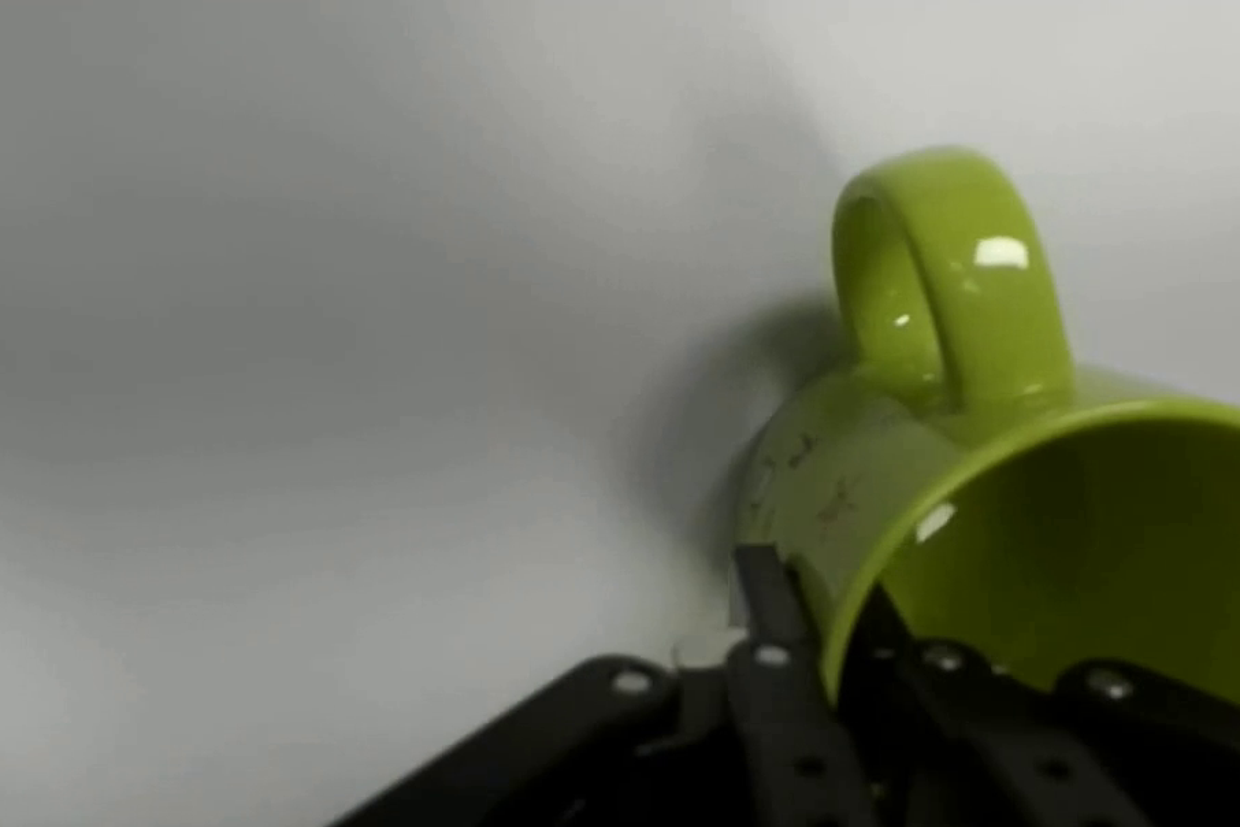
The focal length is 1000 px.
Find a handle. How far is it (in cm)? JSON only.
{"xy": [938, 251], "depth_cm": 14.5}
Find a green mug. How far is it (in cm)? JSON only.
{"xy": [1084, 515], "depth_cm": 20.2}
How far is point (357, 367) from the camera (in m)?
0.215
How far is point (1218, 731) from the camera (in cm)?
11.1
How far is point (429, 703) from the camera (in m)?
0.244
